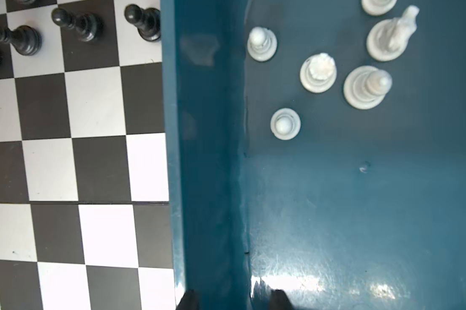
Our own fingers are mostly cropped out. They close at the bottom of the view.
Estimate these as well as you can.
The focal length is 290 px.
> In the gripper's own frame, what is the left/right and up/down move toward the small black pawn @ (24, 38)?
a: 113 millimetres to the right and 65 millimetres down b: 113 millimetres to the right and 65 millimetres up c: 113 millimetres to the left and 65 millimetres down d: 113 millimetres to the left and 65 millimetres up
d
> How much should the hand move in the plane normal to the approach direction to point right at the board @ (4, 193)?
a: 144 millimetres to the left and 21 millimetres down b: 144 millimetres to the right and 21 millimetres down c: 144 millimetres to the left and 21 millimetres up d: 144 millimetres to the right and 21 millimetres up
a
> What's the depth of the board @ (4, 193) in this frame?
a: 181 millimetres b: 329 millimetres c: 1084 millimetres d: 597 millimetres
a
